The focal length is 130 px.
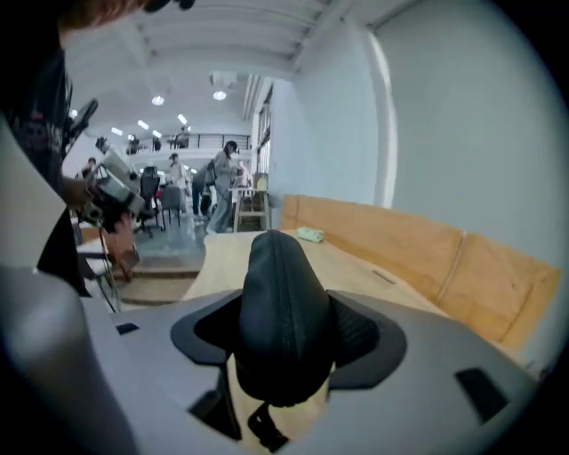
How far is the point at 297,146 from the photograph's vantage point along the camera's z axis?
55.68 inches

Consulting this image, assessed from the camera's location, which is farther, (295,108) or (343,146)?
(295,108)

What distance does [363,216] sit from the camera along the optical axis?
2.087 feet

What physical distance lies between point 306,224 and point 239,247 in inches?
25.80

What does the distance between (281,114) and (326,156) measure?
157.7cm

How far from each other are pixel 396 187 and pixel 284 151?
5.057 ft

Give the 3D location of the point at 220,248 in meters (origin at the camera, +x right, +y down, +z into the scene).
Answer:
(-0.309, 0.123, 0.609)

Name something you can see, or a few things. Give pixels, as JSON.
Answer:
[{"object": "case", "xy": [280, 302]}]

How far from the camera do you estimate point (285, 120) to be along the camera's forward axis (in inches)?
66.43

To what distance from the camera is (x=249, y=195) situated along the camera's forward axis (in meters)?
2.376

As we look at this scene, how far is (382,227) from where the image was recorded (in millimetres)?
533

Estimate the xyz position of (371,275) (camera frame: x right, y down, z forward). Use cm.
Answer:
(35.2, 21.5, 46.9)

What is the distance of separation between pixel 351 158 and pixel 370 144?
5.99 inches

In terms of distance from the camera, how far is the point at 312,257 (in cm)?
61.1

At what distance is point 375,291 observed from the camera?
0.382 m

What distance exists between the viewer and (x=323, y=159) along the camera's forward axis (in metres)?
1.005

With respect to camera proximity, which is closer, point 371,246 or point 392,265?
point 392,265

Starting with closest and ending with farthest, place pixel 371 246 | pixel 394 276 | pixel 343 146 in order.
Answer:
1. pixel 394 276
2. pixel 371 246
3. pixel 343 146
